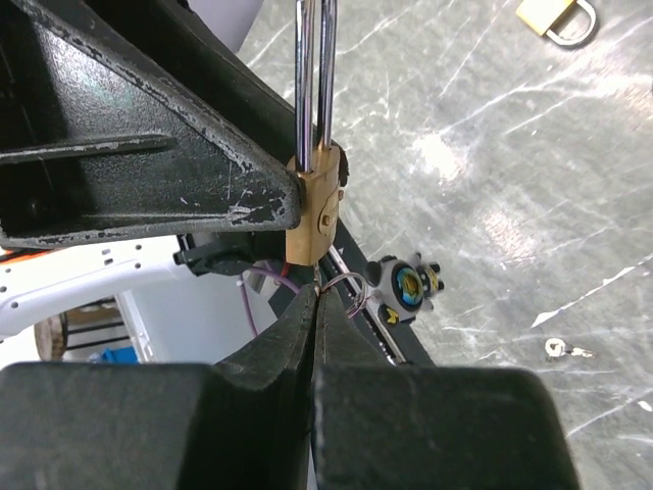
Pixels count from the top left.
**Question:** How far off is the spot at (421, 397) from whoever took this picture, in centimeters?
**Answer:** approx. 3.2cm

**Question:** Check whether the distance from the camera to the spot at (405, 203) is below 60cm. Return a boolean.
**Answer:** true

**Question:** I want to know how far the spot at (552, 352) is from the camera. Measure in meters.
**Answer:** approx. 0.326m

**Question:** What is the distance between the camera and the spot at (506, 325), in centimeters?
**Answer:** approx. 35.0cm

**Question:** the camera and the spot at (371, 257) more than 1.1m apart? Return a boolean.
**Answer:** false

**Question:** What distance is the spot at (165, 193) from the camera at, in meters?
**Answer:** approx. 0.106m

